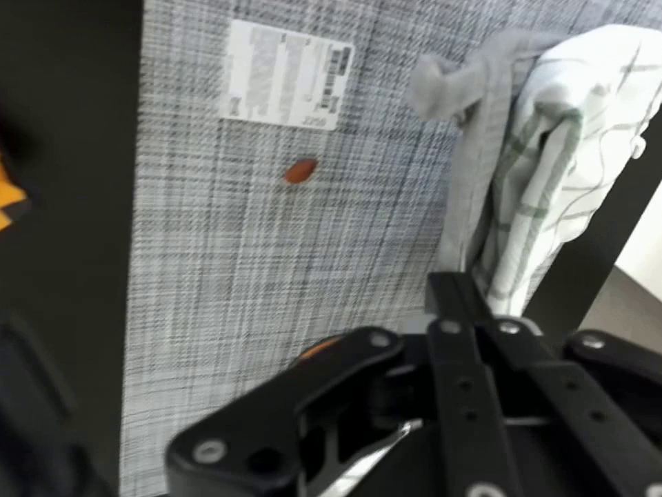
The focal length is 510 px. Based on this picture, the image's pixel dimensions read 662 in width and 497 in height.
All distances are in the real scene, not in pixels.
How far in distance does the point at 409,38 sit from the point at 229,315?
0.598 ft

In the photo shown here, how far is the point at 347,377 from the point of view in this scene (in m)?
0.106

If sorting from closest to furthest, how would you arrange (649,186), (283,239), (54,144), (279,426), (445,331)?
(279,426), (445,331), (54,144), (283,239), (649,186)

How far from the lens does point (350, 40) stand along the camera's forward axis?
0.230 m

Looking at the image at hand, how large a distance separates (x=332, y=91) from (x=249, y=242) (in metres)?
0.092

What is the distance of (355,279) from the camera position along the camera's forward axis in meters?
0.324

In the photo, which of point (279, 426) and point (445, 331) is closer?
point (279, 426)

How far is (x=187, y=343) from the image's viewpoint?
0.307 metres

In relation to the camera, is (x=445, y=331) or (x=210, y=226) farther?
(x=210, y=226)

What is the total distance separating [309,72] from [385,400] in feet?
0.534

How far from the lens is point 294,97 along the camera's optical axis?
0.237 meters

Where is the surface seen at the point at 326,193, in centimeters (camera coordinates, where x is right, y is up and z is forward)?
(-0.2, 3.0, 27.5)

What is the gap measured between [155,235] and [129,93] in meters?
0.071

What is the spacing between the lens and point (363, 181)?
0.278 m

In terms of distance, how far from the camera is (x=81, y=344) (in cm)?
28.0

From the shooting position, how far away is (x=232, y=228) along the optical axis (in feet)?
0.879

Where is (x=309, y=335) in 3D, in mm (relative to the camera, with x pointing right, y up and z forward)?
(-14, -58, 341)

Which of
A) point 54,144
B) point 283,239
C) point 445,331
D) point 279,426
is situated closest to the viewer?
point 279,426

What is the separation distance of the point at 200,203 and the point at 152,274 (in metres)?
0.048

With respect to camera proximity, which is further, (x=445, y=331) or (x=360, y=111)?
(x=360, y=111)

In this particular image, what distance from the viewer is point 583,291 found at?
17.63 inches

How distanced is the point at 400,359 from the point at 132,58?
0.165 metres

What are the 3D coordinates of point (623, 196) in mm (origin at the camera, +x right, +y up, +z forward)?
(229, 41, 386)
